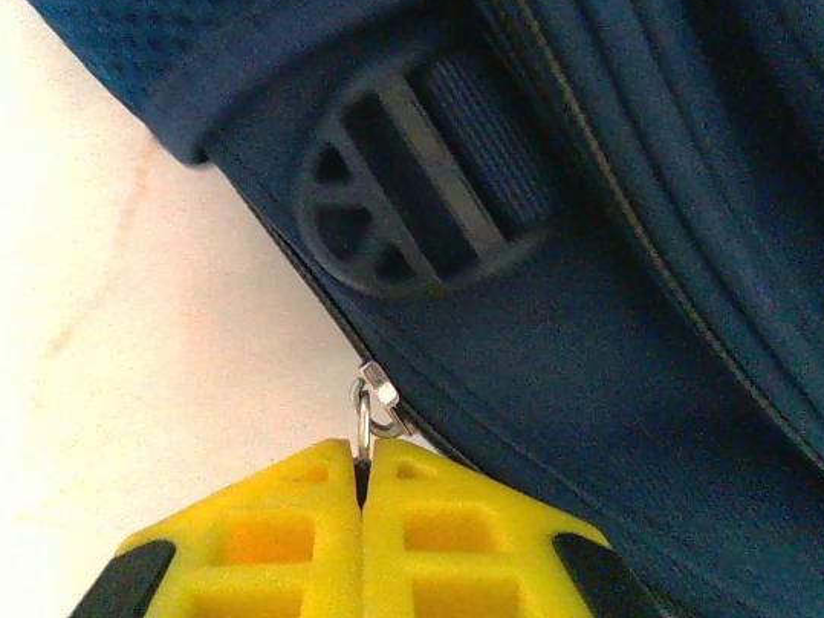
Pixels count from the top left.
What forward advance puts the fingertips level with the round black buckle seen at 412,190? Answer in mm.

5 mm

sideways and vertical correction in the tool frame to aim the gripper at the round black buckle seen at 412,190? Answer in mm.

right 6 mm; up 45 mm

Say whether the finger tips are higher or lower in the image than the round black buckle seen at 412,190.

lower

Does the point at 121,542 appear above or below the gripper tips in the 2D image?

below

